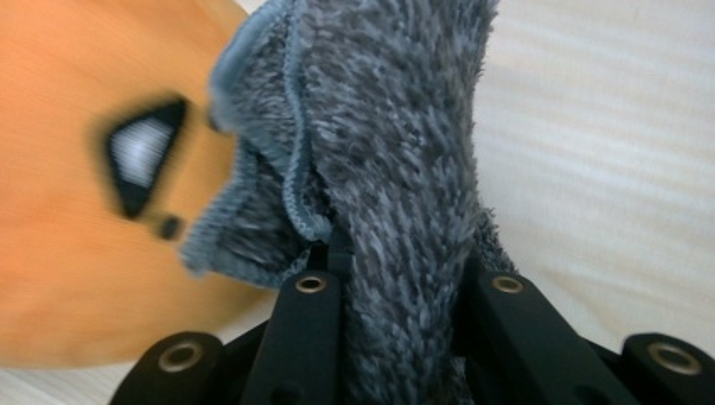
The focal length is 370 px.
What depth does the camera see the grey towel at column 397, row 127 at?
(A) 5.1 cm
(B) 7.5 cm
B
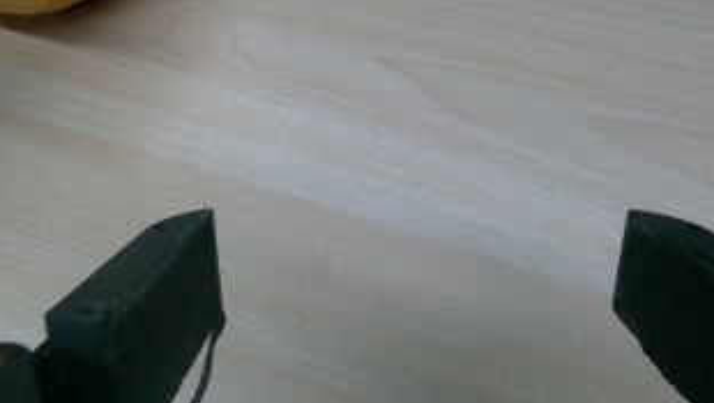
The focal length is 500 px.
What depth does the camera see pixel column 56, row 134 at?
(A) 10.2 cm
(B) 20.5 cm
B
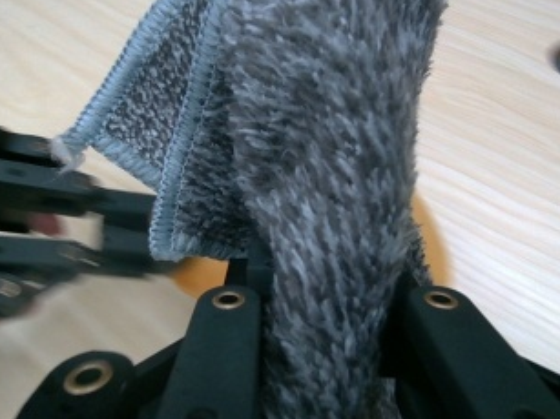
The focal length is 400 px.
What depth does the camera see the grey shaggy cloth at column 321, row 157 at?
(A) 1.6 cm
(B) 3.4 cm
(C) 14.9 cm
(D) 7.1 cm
D
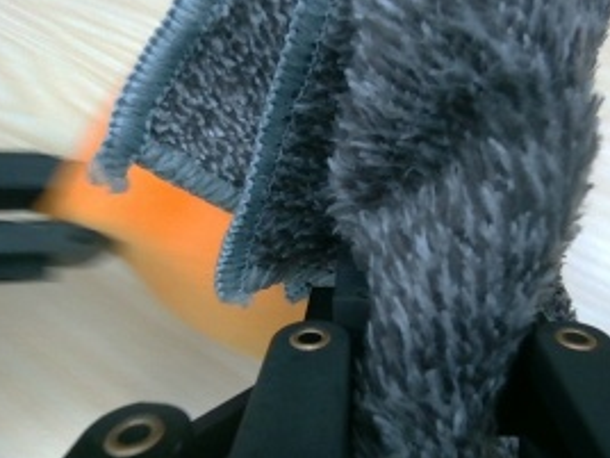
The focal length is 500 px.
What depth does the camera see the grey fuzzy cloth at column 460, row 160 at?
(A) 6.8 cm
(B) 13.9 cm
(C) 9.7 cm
A
